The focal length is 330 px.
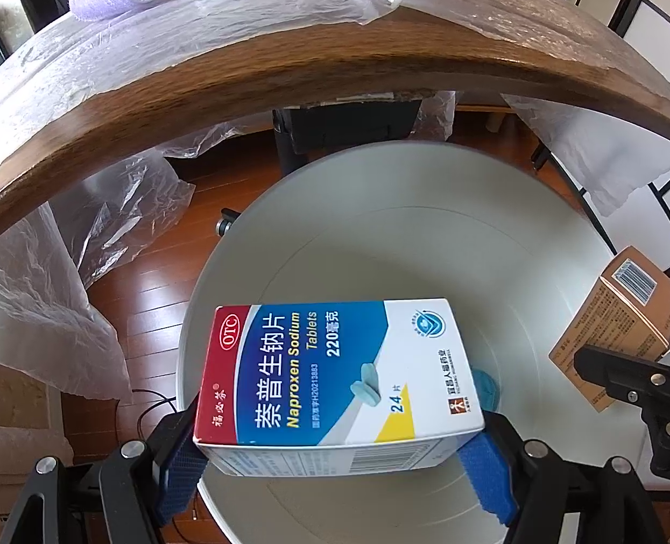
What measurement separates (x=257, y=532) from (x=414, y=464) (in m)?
0.088

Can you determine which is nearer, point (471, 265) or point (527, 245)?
point (527, 245)

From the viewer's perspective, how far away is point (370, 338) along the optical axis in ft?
0.307

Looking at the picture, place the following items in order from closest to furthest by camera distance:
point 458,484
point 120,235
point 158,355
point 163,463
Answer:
point 163,463
point 458,484
point 120,235
point 158,355

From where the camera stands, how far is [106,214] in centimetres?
49.8

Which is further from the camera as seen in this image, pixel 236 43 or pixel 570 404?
pixel 570 404

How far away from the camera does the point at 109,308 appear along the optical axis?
91.9 centimetres

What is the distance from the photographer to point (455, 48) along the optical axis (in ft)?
0.274

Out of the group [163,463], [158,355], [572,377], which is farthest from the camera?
[158,355]

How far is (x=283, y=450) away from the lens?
0.237ft

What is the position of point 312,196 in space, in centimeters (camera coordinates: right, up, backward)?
(-1.3, 4.5, -19.5)

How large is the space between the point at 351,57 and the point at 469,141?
4.637 ft

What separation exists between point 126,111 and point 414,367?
106 mm

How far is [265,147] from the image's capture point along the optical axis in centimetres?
122.2

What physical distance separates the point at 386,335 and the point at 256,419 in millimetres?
43

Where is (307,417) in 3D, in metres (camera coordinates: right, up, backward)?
(-0.007, -0.036, -0.077)

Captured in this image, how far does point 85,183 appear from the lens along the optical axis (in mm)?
468

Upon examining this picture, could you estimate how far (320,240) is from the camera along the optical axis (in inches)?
8.88

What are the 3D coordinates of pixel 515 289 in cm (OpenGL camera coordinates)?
(15.3, -1.2, -25.2)

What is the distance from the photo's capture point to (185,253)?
100.9 cm

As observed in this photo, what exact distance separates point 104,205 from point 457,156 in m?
0.581

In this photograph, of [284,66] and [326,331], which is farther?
[326,331]

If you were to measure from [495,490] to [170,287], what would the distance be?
105.5 cm
